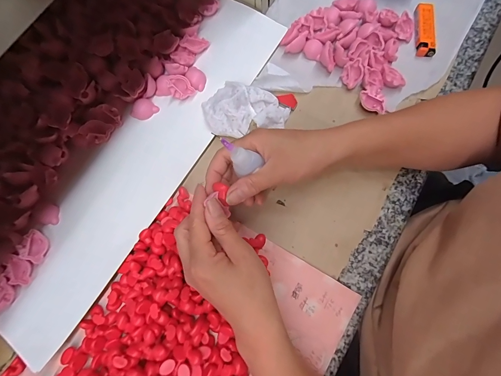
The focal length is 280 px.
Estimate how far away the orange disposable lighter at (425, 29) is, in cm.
40.0
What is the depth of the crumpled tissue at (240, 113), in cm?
36.7
